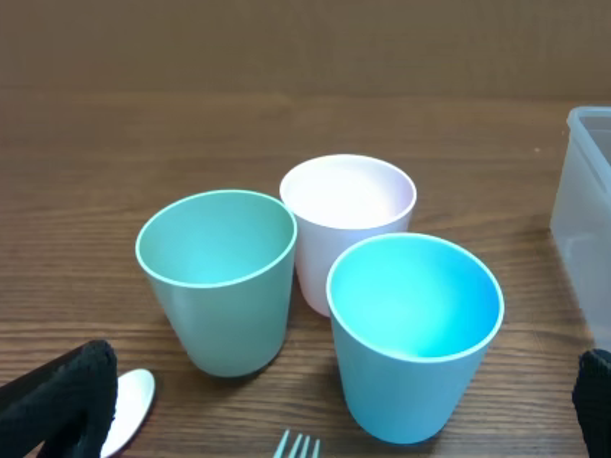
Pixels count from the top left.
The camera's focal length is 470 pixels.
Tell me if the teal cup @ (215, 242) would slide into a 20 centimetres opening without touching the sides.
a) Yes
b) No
a
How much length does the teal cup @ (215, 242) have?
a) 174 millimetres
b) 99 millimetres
b
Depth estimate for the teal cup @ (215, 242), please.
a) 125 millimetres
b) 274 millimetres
b
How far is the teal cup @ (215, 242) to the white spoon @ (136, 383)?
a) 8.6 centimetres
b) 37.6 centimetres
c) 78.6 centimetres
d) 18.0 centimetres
a
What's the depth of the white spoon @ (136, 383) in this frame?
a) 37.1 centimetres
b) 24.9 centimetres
b
